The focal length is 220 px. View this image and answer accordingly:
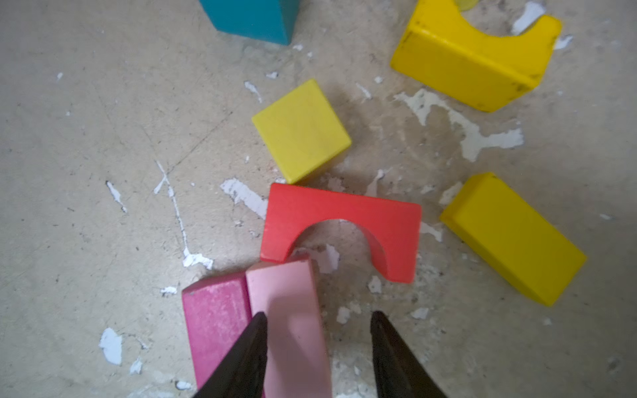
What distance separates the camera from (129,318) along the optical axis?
11.5cm

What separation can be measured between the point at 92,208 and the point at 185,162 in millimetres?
54

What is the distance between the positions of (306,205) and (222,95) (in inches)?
3.08

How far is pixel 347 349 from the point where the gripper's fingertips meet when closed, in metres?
0.034

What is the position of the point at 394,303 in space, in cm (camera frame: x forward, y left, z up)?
(11.5, -3.9, -5.1)

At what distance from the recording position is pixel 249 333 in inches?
3.24

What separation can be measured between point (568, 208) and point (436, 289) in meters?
0.081

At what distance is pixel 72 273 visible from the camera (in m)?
0.117

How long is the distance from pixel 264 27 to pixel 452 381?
0.191m

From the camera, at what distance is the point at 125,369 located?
0.114m

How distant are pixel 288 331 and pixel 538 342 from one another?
12.8 centimetres

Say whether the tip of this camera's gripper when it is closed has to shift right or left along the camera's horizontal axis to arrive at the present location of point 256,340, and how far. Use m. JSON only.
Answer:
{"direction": "left", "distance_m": 0.021}

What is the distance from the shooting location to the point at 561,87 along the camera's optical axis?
0.120 meters

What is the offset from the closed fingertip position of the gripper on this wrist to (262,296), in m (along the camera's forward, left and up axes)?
(0.008, 0.024, 0.009)

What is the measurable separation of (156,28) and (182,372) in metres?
0.171

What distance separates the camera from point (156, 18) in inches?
4.80

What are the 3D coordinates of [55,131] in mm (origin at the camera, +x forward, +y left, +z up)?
(120, 140, 34)

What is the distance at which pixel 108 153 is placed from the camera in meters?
0.119

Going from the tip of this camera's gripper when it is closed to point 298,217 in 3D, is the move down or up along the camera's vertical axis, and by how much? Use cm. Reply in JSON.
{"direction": "up", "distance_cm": 4.3}

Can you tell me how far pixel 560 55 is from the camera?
4.74 inches

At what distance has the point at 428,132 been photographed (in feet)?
0.389

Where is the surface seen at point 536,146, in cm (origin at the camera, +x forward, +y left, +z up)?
(11.8, -11.5, 2.6)
